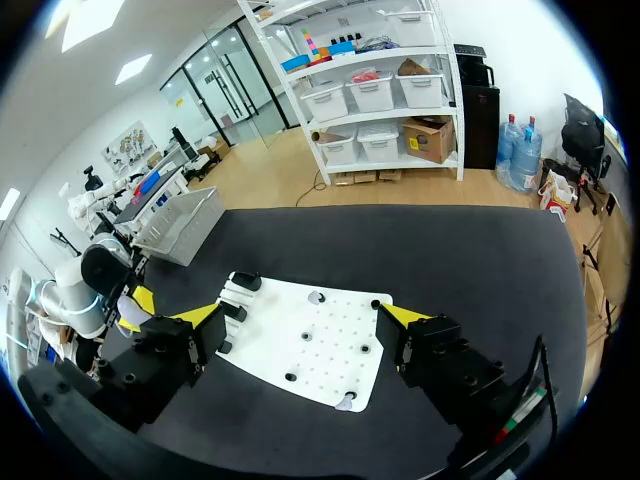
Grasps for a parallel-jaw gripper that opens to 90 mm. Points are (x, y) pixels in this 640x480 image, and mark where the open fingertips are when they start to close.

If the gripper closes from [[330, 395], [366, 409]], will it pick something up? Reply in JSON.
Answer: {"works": true}

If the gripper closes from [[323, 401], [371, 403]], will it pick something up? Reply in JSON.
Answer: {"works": true}

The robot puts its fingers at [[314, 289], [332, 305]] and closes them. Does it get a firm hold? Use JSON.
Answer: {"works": true}

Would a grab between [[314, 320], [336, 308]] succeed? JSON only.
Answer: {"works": false, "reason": "misses"}

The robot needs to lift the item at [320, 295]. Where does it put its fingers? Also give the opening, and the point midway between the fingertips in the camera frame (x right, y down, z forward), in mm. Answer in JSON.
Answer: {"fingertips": [[313, 313], [322, 289]], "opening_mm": 39, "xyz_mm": [15, 95, 285]}

